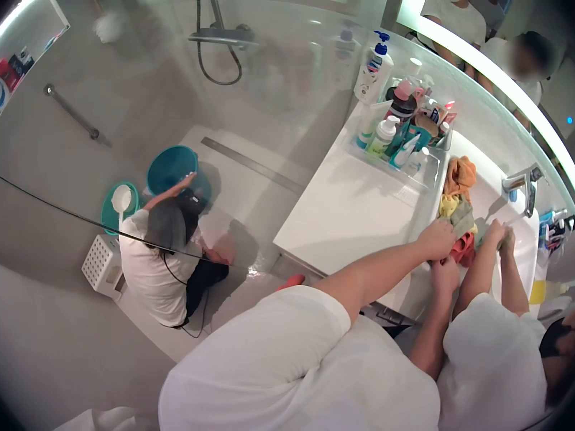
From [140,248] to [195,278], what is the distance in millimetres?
305

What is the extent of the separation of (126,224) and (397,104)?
102.1 centimetres

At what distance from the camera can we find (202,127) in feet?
5.272

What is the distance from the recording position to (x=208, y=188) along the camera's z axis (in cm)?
145.3

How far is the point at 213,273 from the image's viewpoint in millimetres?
1058

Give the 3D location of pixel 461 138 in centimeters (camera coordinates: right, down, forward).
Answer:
(54.3, -23.2, 49.5)

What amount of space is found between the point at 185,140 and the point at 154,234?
1.320 meters

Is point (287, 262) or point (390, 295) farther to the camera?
point (287, 262)

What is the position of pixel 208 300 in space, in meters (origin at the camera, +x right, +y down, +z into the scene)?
(-0.472, 0.518, 1.203)

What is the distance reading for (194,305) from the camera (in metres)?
0.982

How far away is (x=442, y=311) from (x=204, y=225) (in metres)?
1.385

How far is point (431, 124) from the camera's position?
19.90 inches

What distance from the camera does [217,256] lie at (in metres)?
0.957

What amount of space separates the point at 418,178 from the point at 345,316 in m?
0.518

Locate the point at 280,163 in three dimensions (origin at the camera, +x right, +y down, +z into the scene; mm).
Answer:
(-51, -362, 1496)

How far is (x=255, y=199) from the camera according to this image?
142.9 cm

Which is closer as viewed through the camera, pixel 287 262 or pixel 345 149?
pixel 345 149

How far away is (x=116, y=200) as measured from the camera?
112.6cm

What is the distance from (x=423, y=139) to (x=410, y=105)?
0.120 metres

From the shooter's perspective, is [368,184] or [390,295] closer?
[390,295]

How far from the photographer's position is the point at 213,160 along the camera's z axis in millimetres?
1531
